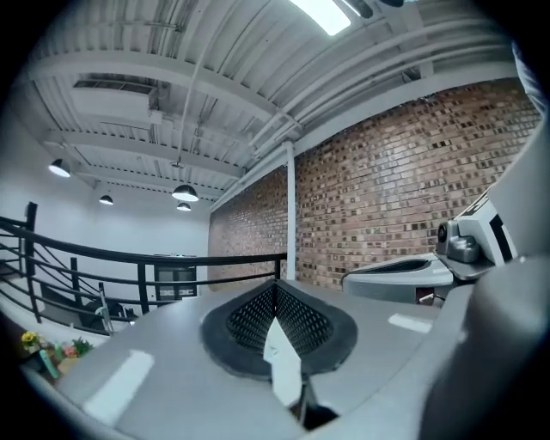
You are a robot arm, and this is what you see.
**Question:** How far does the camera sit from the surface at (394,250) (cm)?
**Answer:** 79.6 centimetres.

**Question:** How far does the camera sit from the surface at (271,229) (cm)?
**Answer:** 208.2 centimetres.

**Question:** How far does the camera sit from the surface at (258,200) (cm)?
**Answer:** 252.8 centimetres.

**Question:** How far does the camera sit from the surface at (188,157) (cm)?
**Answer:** 237.8 centimetres.

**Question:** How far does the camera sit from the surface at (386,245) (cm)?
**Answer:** 85.6 centimetres.

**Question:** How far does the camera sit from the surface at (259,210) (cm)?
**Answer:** 245.2 centimetres.

